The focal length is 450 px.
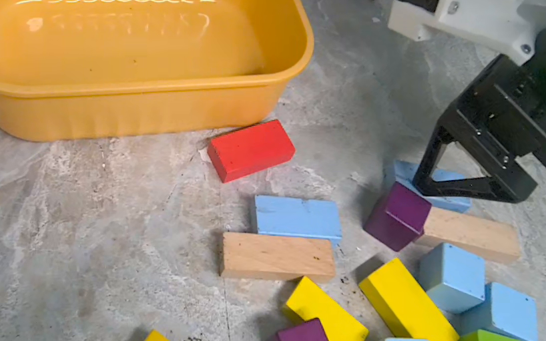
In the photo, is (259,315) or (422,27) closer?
(259,315)

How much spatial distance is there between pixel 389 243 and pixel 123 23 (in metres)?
0.274

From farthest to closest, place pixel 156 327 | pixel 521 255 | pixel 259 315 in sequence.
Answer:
1. pixel 521 255
2. pixel 259 315
3. pixel 156 327

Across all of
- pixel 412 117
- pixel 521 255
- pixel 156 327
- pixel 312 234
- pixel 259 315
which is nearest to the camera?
pixel 156 327

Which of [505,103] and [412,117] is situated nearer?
[505,103]

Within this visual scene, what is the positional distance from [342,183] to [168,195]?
0.137m

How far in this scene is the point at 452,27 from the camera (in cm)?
30.4

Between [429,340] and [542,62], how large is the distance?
16.2 centimetres

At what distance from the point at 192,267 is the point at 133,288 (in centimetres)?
4.0

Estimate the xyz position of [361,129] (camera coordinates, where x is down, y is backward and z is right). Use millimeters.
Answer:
(-31, -401, 71)

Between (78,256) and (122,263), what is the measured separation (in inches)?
1.11

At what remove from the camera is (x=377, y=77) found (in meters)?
0.442

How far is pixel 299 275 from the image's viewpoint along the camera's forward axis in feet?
0.981

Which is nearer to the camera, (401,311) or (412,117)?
(401,311)

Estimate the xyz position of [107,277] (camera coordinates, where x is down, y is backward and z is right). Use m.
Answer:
(0.064, -0.268, -0.105)

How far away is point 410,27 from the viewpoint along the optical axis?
322 mm

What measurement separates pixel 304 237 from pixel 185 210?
0.273 feet

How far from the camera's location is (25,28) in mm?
341

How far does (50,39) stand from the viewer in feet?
1.131

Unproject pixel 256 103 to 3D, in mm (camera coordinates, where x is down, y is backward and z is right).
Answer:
(-44, -326, -14)

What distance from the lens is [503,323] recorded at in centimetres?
30.4

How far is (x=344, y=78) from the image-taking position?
429 millimetres

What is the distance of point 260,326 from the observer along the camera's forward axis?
28.3cm
